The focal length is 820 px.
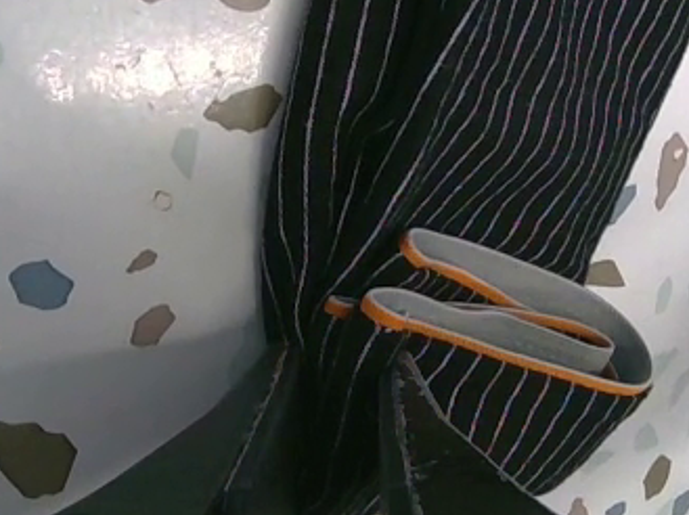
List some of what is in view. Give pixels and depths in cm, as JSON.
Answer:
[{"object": "underwear", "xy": [539, 32], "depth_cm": 15.0}]

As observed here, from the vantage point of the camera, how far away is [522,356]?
0.15 meters

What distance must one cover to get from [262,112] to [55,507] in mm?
76

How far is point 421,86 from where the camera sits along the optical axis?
0.444 ft

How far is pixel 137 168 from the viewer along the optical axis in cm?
12.7

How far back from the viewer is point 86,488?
14.5 centimetres

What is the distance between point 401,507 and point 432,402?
34mm

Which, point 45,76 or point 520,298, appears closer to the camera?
point 45,76

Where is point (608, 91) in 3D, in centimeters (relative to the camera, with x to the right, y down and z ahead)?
(5.5, -3.5, 16.7)

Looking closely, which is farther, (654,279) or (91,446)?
(654,279)

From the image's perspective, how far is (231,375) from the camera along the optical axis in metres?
0.15

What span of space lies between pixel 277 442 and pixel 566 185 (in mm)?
97

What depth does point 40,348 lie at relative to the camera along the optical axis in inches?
5.12

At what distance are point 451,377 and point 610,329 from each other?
1.60 inches

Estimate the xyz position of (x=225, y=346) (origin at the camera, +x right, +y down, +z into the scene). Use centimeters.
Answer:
(-2.2, 1.6, 15.0)

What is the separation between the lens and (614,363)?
6.49 inches

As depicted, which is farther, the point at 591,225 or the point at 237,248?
the point at 591,225

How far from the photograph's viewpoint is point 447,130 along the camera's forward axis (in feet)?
0.48
